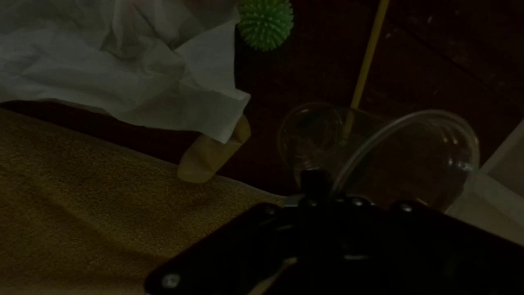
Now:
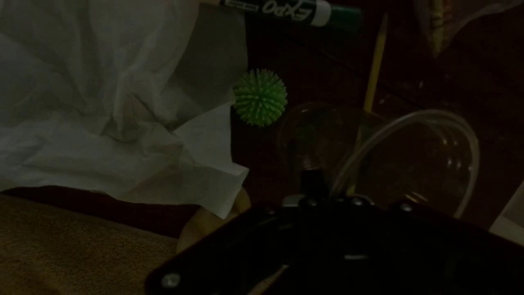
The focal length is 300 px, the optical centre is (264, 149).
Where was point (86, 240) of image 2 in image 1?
[88, 159]
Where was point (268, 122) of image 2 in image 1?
[273, 45]
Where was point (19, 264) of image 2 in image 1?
[23, 179]
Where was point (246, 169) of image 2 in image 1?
[248, 95]
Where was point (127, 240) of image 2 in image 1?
[129, 162]
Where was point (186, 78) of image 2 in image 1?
out of view
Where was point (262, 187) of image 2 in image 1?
[262, 118]
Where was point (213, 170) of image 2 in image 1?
[214, 95]
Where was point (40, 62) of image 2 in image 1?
out of view
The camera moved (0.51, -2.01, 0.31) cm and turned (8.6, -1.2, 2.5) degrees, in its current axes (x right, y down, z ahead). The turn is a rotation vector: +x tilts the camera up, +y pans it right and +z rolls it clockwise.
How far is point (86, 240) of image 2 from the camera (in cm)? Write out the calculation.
In image 1: (88, 159)
Lens distortion: small
Corrected for the turn = (88, 159) rotated by (-8.6, 1.2, -2.5) degrees = (95, 212)
Parallax in y = 212 - 240 = -28 px
Pixels from centre = 212 - 149 = 63 px
Depth = (focal length * move down - pixels from centre * move ahead) / parallax = (300 * (-2.01) - 63 * 0.31) / (-28) = (-603 - 19.53) / (-28) = -622.53 / (-28) = 22.2 cm
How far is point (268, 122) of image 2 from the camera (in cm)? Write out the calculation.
In image 1: (273, 45)
Lens distortion: small
Corrected for the turn = (273, 45) rotated by (-8.6, 1.2, -2.5) degrees = (275, 93)
Parallax in y = 93 - 122 = -29 px
Pixels from centre = 93 - 149 = -56 px
Depth = (focal length * move down - pixels from centre * move ahead) / parallax = (300 * (-2.01) - (-56) * 0.31) / (-29) = (-603 - (-17.36)) / (-29) = -585.64 / (-29) = 20.2 cm
